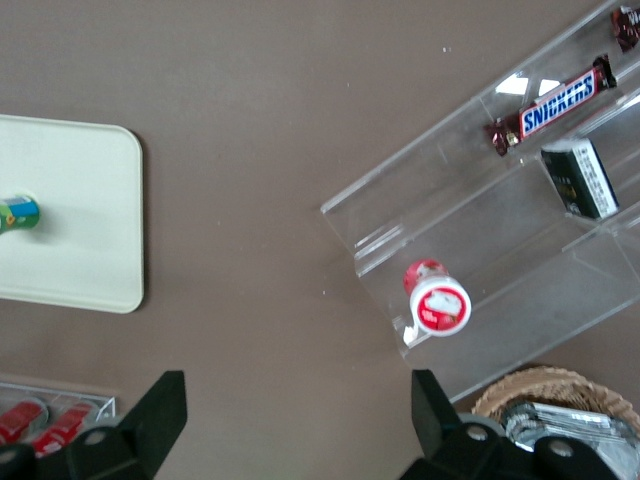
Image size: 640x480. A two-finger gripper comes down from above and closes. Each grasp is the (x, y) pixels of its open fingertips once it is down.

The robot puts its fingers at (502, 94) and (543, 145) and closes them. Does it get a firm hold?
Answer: Yes

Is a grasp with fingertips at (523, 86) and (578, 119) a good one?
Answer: Yes

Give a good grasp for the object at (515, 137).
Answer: [[531, 88], [551, 127]]

